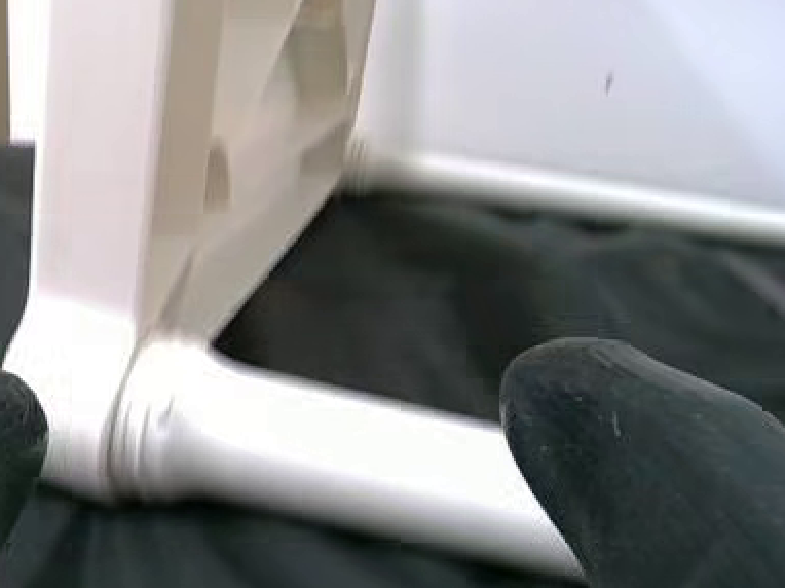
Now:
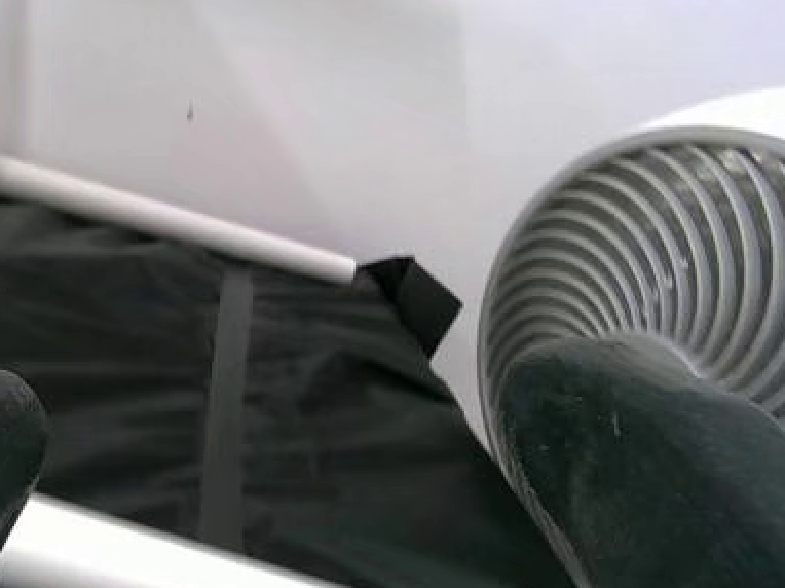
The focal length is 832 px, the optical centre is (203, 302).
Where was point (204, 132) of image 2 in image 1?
[627, 101]
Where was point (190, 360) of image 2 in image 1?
out of view
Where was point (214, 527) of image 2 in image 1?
out of view
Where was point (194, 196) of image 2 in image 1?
[616, 174]
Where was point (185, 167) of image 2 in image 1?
[605, 143]
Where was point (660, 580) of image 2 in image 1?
on the gripper
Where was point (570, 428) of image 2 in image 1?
on the gripper
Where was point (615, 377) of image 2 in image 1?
on the gripper
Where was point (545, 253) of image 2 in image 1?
out of view
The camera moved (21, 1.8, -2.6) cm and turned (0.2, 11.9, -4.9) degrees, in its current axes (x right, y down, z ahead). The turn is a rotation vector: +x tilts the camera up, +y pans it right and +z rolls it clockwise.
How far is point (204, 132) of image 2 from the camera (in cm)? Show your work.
Match in image 1: (627, 101)
Lens distortion: small
Corrected for the turn = (627, 101) rotated by (-0.2, -11.9, 4.9) degrees = (441, 147)
Parallax in x = 441 - 204 = 237 px
Pixels from centre = 441 - 203 = 238 px
Depth = (focal length * move right - pixels from centre * move ahead) / parallax = (832 * 21 - 238 * (-2.6)) / 237 = (17472 - (-618.8)) / 237 = 18090.8 / 237 = 76.3 cm
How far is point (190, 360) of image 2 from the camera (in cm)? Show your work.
Match in image 1: out of view, so can't triangulate
Depth by eye ~ 44.9 cm
